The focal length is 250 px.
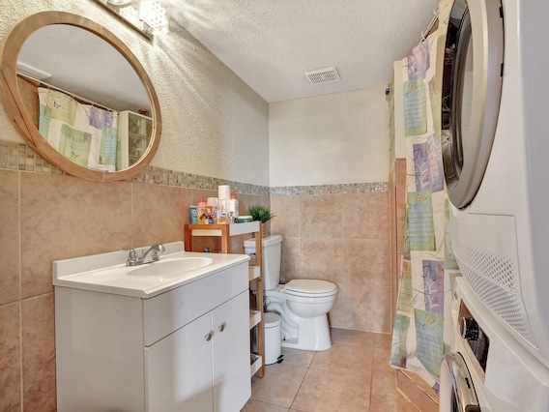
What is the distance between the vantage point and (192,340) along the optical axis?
0.93 meters

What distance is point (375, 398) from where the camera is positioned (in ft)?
4.84

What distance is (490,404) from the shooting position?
430 millimetres

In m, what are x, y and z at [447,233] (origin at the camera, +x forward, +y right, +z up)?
(1.02, 0.72, -0.12)

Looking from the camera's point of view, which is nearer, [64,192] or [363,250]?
[64,192]

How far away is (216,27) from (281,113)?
3.82 ft

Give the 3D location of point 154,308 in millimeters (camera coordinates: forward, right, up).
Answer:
(794, -365, -312)

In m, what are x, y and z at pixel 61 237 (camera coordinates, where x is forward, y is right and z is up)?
(0.97, -0.78, -0.12)

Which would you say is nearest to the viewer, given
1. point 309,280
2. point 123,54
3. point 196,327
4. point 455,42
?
point 455,42

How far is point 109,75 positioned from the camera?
116 cm

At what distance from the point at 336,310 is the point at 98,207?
6.88 ft

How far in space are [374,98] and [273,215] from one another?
147 cm

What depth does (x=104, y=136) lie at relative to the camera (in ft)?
3.71

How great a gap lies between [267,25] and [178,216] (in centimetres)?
127

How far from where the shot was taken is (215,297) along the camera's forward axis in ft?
3.45

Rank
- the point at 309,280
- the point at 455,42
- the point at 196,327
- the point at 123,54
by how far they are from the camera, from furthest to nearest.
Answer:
the point at 309,280
the point at 123,54
the point at 196,327
the point at 455,42

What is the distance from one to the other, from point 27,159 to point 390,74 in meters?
2.37

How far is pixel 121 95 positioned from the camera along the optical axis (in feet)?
3.96

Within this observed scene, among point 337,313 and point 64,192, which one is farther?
point 337,313

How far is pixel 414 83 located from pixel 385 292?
1681 millimetres

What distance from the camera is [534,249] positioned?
12.9 inches

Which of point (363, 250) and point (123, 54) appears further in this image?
point (363, 250)

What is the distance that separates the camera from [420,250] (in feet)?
4.45
